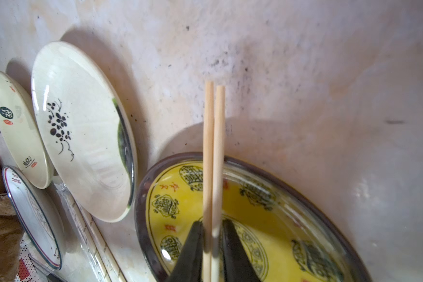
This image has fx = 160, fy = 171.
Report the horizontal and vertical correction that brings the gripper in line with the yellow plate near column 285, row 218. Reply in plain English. The in-plane displacement between the gripper axis and the yellow plate near column 285, row 218 amounts to 4.0 cm to the right and 1.5 cm up.
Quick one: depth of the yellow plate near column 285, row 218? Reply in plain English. The yellow plate near column 285, row 218 is at a depth of 8.7 cm.
